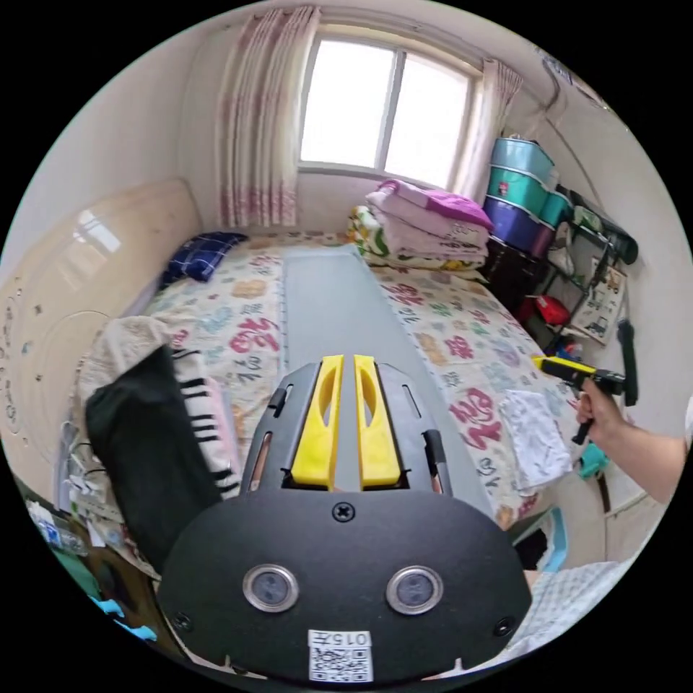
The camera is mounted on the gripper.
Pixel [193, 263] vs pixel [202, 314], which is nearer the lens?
pixel [202, 314]
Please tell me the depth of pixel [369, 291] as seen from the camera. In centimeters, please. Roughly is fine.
approximately 135 cm
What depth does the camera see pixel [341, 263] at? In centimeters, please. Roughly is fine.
approximately 160 cm
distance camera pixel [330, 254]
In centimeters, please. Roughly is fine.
approximately 173 cm
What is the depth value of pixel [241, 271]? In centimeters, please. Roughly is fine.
approximately 141 cm
